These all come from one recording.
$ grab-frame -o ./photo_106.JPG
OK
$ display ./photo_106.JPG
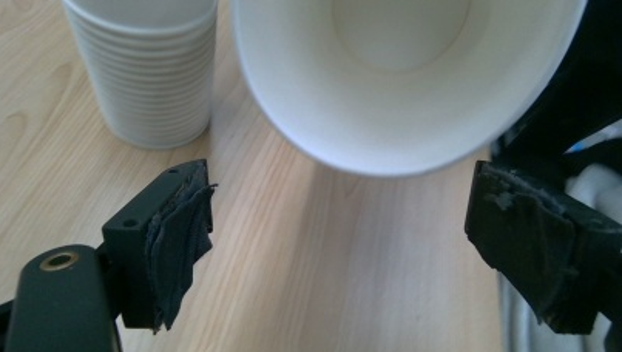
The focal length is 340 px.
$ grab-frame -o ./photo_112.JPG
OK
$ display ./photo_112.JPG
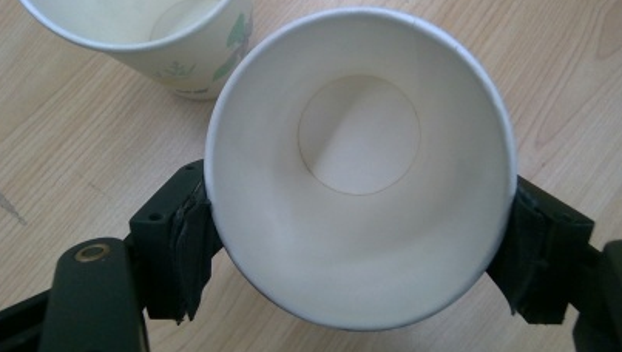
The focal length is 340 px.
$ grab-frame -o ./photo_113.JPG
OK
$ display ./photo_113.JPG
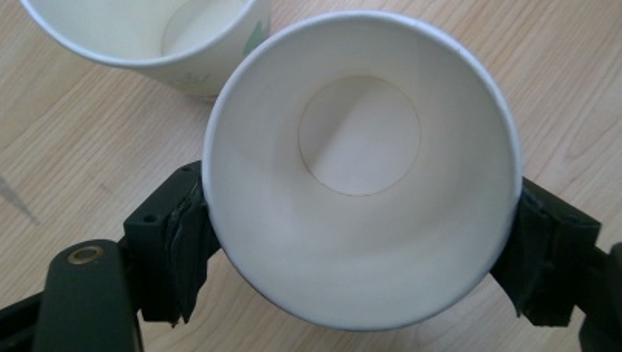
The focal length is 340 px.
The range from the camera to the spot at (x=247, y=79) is 3.2 inches.
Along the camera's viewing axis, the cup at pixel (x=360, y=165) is 5.6 inches out.
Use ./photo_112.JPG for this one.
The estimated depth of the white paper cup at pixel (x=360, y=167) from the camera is 5.5 inches.
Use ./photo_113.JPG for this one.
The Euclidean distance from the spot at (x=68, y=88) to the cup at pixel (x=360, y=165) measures 5.9 inches.
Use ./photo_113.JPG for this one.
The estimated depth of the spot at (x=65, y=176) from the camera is 6.4 inches.
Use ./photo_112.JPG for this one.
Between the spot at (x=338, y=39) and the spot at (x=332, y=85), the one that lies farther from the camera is the spot at (x=332, y=85).
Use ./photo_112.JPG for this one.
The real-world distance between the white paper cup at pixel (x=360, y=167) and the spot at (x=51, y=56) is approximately 6.6 inches.
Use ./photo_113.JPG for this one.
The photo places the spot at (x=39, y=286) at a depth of 6.3 inches.
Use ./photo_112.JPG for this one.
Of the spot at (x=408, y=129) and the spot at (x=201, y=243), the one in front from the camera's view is the spot at (x=201, y=243).
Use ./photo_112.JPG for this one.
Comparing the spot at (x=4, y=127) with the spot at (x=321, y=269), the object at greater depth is the spot at (x=4, y=127).
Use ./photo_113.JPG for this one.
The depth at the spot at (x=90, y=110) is 6.4 inches.
